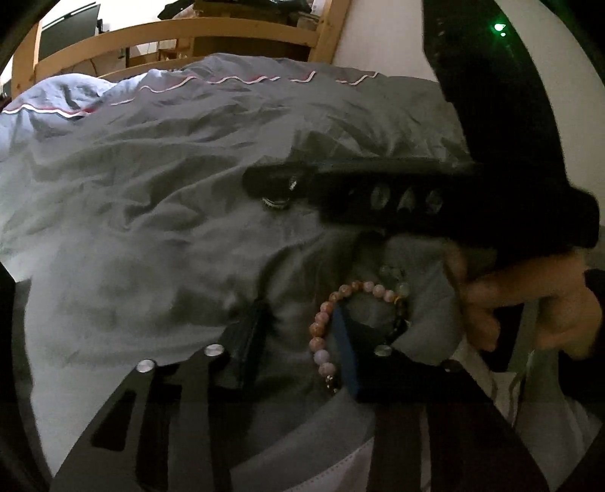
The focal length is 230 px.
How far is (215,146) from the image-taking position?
0.586ft

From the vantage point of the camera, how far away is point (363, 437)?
0.06m

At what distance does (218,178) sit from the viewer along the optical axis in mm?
158

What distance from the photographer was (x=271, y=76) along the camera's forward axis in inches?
14.71

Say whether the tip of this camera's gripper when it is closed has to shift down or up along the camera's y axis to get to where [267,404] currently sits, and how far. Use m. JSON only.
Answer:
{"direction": "down", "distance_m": 0.030}

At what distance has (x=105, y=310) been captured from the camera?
87 millimetres

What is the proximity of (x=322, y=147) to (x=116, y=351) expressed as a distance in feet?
0.68

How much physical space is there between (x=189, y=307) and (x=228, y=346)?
35 mm

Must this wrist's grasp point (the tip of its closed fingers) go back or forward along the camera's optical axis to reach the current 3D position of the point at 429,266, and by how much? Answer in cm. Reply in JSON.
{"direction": "forward", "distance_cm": 2.3}

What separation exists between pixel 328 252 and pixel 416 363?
0.09 m

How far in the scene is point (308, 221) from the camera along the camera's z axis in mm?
159

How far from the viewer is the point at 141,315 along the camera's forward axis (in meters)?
0.09

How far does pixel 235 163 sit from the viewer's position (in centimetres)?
17.4

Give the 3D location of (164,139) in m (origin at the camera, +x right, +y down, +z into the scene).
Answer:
(-0.122, -0.101, 0.166)

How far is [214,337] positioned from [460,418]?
10.4 centimetres

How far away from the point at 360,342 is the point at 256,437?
2.32 inches

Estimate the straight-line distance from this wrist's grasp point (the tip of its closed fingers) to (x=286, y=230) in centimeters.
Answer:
5.4

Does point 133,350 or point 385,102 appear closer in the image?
point 133,350

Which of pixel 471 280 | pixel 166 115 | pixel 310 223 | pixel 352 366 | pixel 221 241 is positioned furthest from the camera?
pixel 166 115

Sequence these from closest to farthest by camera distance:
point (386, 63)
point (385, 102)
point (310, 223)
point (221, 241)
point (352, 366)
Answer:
point (352, 366)
point (221, 241)
point (310, 223)
point (385, 102)
point (386, 63)

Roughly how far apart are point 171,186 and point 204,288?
0.09 m

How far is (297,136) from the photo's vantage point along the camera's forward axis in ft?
0.60

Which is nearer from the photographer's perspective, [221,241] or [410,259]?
[221,241]

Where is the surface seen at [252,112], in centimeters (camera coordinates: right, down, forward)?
(-5.2, -14.9, 21.4)

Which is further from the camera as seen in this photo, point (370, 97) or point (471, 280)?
point (370, 97)

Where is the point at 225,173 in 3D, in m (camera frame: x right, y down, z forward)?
(-0.056, -0.058, 0.161)

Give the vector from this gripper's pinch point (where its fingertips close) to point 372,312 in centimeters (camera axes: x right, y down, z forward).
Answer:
(4.3, 0.1, 0.1)
